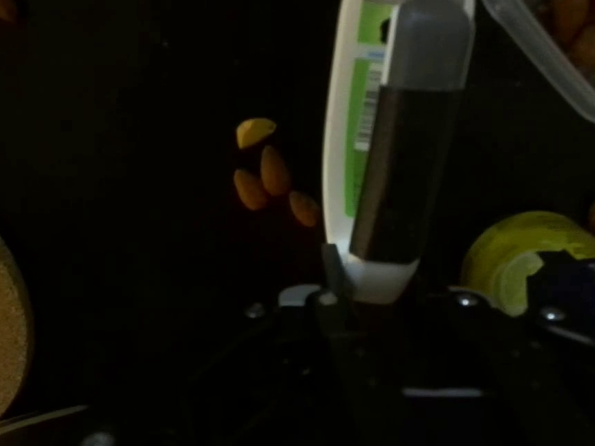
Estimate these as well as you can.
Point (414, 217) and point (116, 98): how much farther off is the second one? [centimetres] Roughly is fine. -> 7 centimeters
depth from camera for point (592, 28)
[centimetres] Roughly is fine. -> 19 centimeters
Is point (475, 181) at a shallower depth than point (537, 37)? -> no
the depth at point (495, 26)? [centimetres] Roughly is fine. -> 19 centimeters
